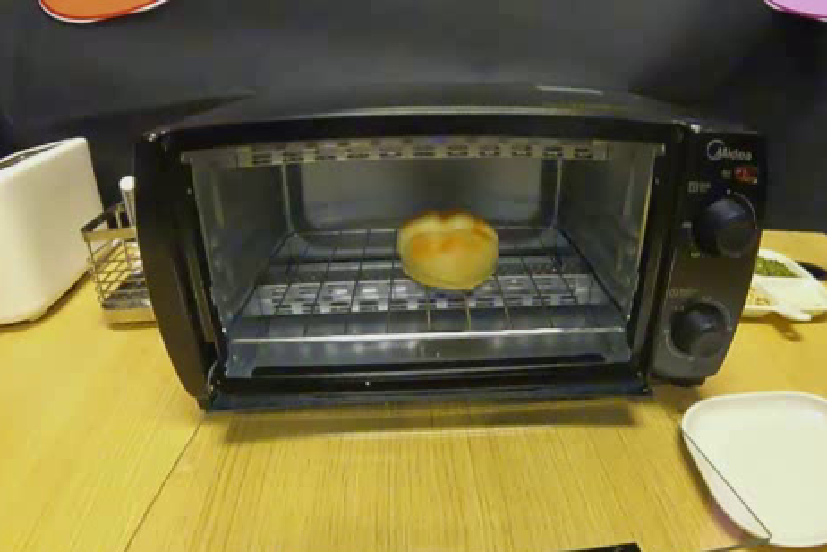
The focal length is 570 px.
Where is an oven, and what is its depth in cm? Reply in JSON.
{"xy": [607, 180], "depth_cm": 34.4}
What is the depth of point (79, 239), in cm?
46.4
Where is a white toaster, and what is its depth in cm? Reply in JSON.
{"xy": [2, 287], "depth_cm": 36.2}
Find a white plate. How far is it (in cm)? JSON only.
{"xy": [806, 479], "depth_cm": 28.0}
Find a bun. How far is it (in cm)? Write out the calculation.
Position in the image: (448, 242)
Opposite edges: (398, 250), (496, 250)
Size in pixels = 496 − 398 = 98 px
Real size ≈ 6.2 cm
Depth = focal length × real size ÷ size in pixels = 570 × 6.2 ÷ 98 = 36.1 cm
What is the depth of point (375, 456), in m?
0.302
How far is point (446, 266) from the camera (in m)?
0.349
